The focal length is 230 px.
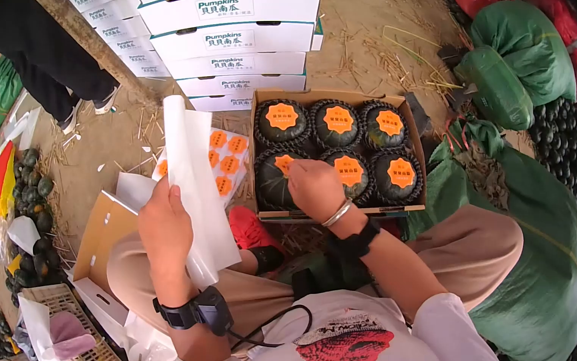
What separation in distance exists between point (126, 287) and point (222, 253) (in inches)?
6.76

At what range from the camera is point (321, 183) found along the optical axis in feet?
1.044

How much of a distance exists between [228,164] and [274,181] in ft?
1.018

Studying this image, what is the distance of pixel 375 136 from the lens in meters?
0.472

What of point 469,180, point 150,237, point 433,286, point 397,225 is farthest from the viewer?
point 469,180

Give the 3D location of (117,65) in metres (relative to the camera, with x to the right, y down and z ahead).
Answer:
(-0.438, -0.317, 0.431)

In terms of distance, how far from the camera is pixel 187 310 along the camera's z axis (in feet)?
0.762

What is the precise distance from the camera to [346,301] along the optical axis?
316 mm

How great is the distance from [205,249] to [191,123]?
0.184 metres

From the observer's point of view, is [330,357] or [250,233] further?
[250,233]

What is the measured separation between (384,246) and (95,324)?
95.4 centimetres

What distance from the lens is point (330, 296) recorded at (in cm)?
34.5

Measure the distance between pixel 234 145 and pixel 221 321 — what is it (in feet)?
1.800

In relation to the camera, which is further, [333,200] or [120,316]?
[120,316]

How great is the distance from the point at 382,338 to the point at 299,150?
361 mm

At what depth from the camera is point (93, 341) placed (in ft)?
1.312

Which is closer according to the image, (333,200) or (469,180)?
(333,200)

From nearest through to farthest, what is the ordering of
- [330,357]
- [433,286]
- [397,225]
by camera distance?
[330,357] → [433,286] → [397,225]

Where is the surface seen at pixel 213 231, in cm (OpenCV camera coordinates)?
(-11.8, 7.8, 34.5)

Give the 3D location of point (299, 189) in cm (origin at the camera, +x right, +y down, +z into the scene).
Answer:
(1.6, 1.2, 32.6)

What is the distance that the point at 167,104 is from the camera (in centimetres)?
27.2

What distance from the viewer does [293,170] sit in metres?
0.346

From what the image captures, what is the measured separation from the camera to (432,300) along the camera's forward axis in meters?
0.245
